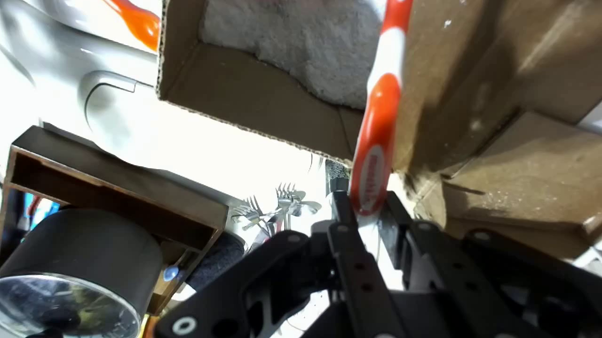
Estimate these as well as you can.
distance from camera to point (189, 158) in centimeters?

49.8

For this photo, is point (375, 136) or point (214, 233) closer to the camera?

point (375, 136)

Point (225, 75) and point (375, 136): distance in centimeters?

14.1

Next, the distance between point (344, 109) and point (189, 158). I need it in centimeters.

29.5

So how far away from us is point (48, 150) in this picture in centimeters?

45.1

Of point (344, 109) and point (291, 202), which has the smaller depth?

point (344, 109)

Depth reading at point (225, 75) in centimeters?

24.3

